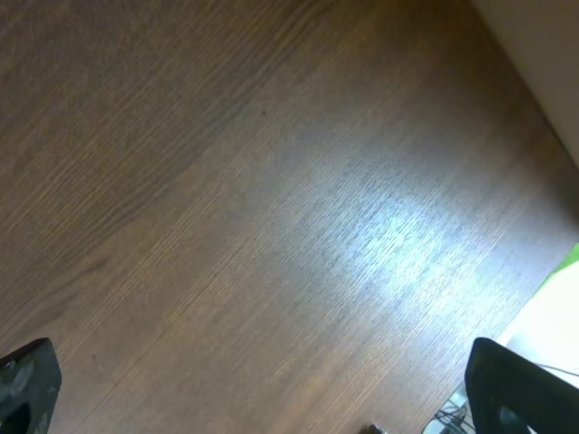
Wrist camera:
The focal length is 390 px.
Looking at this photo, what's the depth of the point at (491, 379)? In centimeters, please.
8.2 centimeters.
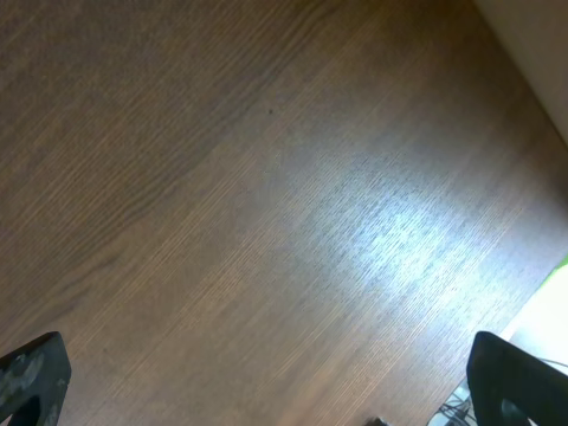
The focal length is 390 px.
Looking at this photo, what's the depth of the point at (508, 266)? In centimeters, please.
42.8 centimeters.
